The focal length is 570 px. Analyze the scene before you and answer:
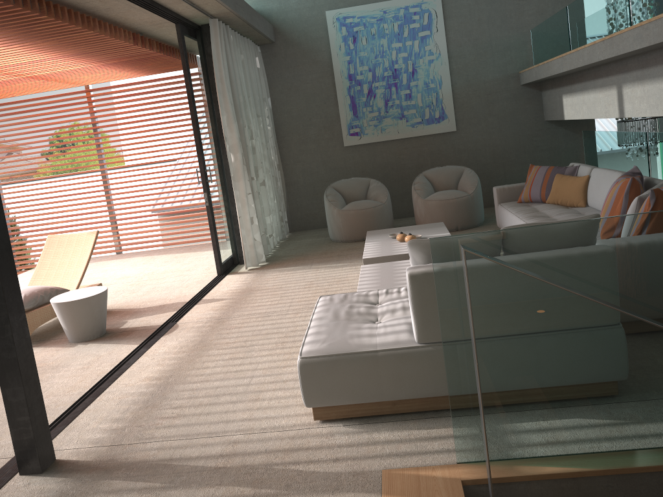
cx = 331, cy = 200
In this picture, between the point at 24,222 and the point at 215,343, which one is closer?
the point at 215,343

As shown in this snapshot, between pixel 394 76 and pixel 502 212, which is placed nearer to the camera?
pixel 502 212

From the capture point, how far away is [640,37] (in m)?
4.51

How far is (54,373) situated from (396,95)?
6.08 metres

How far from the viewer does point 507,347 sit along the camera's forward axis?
2341mm

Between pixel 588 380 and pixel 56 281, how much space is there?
5.16 meters

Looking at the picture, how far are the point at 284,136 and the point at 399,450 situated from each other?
6.79m

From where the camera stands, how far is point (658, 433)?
2329 millimetres

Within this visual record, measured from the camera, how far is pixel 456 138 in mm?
8705

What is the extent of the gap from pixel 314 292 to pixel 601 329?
3.38m

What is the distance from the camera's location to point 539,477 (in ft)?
7.48

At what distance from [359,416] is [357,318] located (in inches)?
21.8

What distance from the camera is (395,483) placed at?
7.72 ft

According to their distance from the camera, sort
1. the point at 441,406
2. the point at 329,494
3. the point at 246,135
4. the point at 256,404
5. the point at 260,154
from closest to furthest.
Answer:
the point at 329,494
the point at 441,406
the point at 256,404
the point at 246,135
the point at 260,154

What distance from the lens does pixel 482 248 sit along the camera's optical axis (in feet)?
7.54

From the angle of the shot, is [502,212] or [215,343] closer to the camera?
[215,343]

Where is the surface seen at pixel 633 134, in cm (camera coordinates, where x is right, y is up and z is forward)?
(356, 78, 674)

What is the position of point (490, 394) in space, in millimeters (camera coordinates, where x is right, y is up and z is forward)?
(659, -804, 2372)

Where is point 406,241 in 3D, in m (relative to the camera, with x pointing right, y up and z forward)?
(0.75, -0.42, 5.77)

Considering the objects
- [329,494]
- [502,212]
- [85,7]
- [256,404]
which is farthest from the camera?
[502,212]

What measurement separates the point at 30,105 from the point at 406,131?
20.0 ft

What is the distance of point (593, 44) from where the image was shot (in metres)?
5.49

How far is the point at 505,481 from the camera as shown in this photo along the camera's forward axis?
230cm
